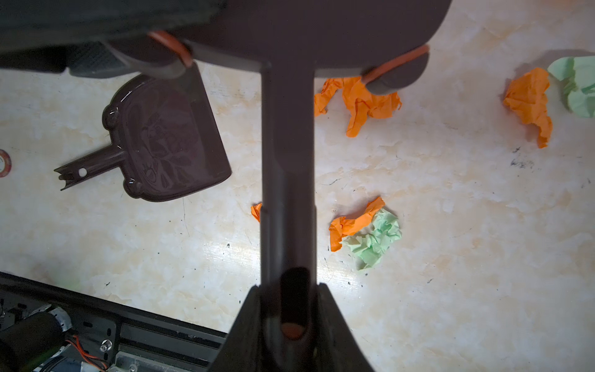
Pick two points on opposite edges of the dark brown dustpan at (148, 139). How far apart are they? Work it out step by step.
True span: about 25.0 cm
Endpoints: (54, 170), (214, 118)
Span in pixels = sqrt((214 - 54)^2 + (170 - 118)^2) = 168 px
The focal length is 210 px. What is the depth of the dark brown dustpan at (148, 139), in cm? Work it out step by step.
Distance from the camera = focal length * true span / span in pixels = 210 * 25.0 / 168 = 31.2 cm
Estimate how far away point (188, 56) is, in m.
0.074
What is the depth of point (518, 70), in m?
0.256
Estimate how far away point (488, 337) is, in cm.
26.8
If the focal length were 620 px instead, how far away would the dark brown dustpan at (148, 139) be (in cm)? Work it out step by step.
Distance from the camera = focal length * true span / span in pixels = 620 * 25.0 / 168 = 92.3 cm
